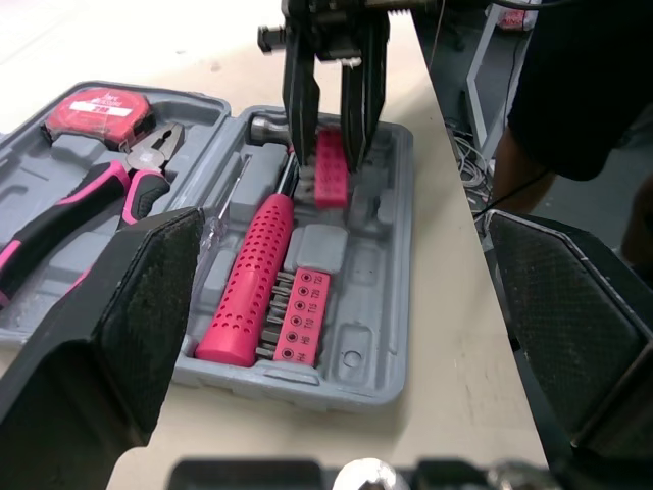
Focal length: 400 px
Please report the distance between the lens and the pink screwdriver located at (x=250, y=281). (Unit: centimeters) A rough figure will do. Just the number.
18
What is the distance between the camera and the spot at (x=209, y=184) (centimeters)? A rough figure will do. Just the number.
22
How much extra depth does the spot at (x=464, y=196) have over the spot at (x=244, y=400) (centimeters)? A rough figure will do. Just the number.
11
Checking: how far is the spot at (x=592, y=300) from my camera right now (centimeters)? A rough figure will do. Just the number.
6
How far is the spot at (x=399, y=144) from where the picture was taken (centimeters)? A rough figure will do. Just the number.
25
